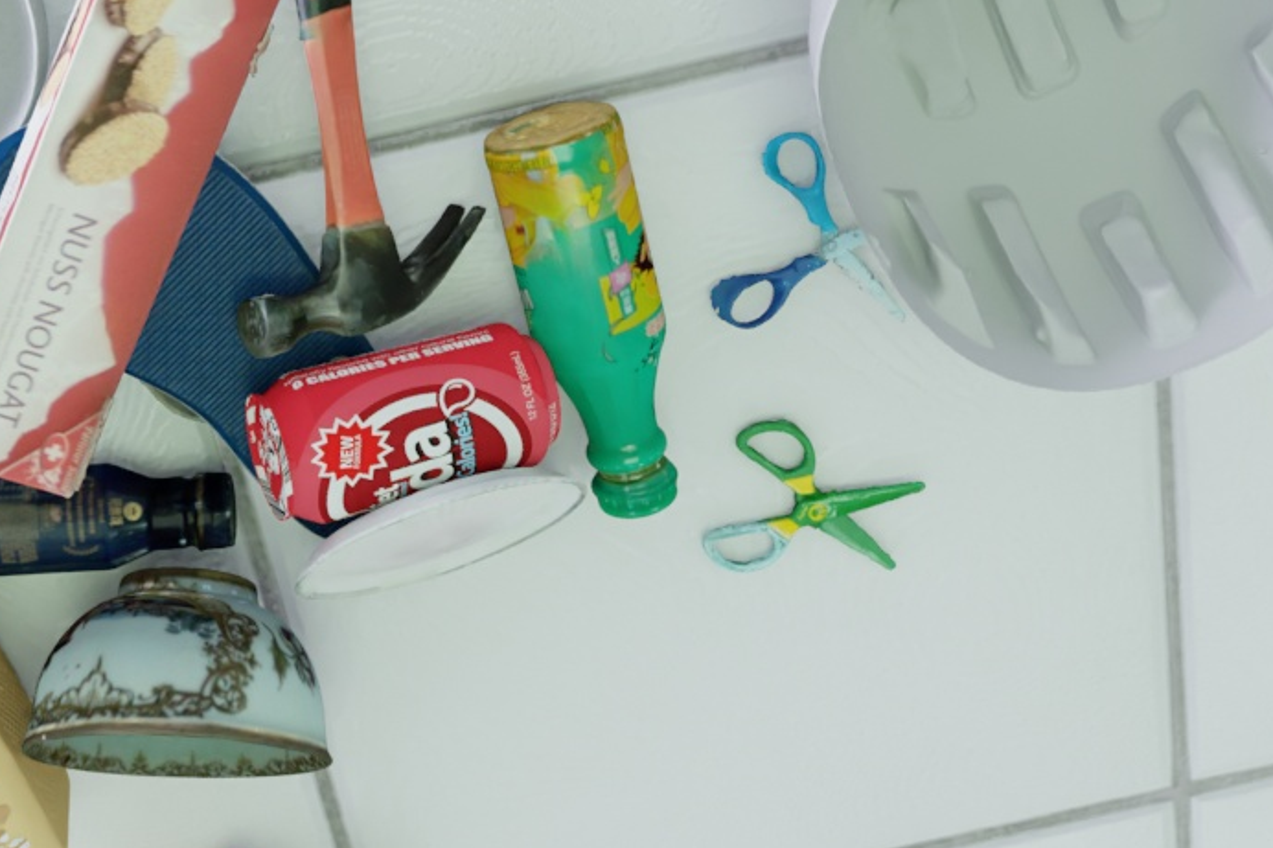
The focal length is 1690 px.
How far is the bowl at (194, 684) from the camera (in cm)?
87.9
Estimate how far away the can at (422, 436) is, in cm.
82.2
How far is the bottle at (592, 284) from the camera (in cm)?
84.4
